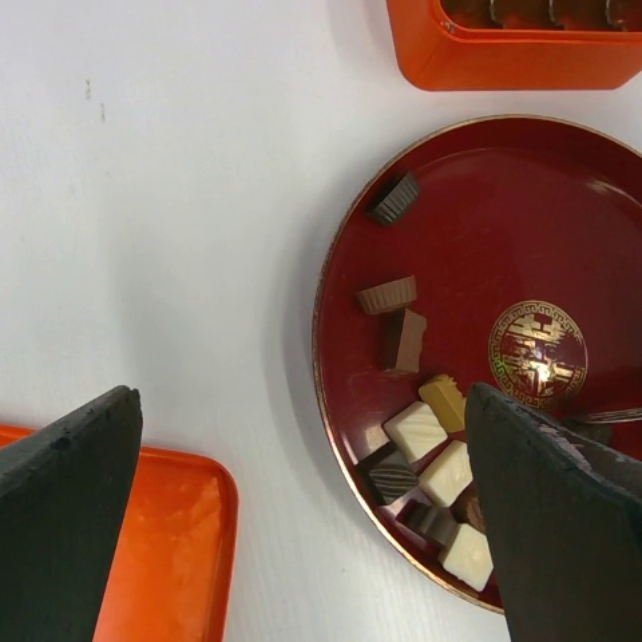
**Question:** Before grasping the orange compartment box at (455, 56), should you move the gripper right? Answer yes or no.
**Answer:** yes

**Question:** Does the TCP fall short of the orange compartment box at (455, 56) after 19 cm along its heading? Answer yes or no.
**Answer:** yes

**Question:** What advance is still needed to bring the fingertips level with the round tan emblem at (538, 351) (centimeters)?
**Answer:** 13.4 cm

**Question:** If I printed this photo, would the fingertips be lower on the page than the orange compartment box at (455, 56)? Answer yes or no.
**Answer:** yes

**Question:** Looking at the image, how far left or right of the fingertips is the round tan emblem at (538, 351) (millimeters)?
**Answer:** 146 mm right

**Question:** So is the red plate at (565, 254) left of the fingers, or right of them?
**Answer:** right

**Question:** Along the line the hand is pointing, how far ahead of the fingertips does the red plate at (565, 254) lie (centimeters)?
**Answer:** 19.4 cm

